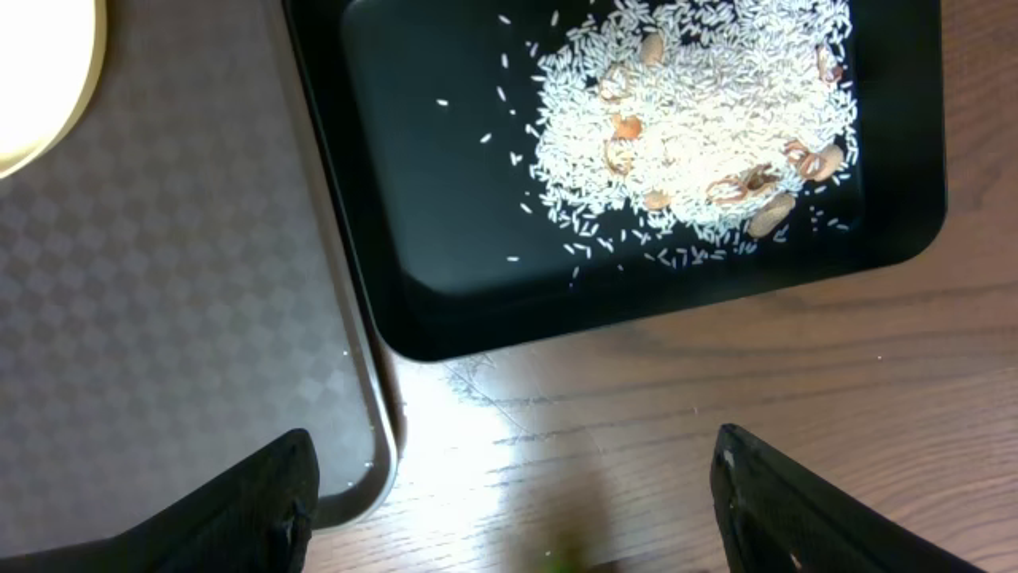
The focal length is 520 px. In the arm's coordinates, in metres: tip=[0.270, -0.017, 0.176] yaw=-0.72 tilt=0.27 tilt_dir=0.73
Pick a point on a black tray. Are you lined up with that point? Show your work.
Black tray: at (430, 188)
Where the gripper would land: (494, 291)
Offset right in the image ≈ -0.033 m
Offset up in the image ≈ 0.055 m
Image right, in the arm's axes = (cos(yaw), sin(yaw)) = (cos(-0.72), sin(-0.72)) = (0.752, -0.659)
Image up, in the arm's axes = (-sin(yaw), cos(yaw)) = (0.659, 0.752)
Move = offset right × image right + offset up × image up = -0.033 × (0.752, -0.659) + 0.055 × (0.659, 0.752) = (0.011, 0.063) m
Target = tip + move = (0.270, -0.017) + (0.011, 0.063) = (0.281, 0.046) m
Length of the move = √(0.011² + 0.063²) = 0.064 m
Lined up (within 0.02 m)? 0.064 ≥ 0.02, so no
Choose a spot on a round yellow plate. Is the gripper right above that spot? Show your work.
Round yellow plate: at (51, 29)
Where the gripper would land: (494, 291)
Offset right in the image ≈ -0.213 m
Offset up in the image ≈ 0.130 m
Image right, in the arm's axes = (cos(yaw), sin(yaw)) = (cos(-0.72), sin(-0.72)) = (0.752, -0.659)
Image up, in the arm's axes = (-sin(yaw), cos(yaw)) = (0.659, 0.752)
Move = offset right × image right + offset up × image up = -0.213 × (0.752, -0.659) + 0.130 × (0.659, 0.752) = (-0.075, 0.238) m
Target = tip + move = (0.270, -0.017) + (-0.075, 0.238) = (0.195, 0.221) m
Length of the move = √((-0.075)² + 0.238²) = 0.250 m
Lined up (within 0.02 m)? 0.250 ≥ 0.02, so no
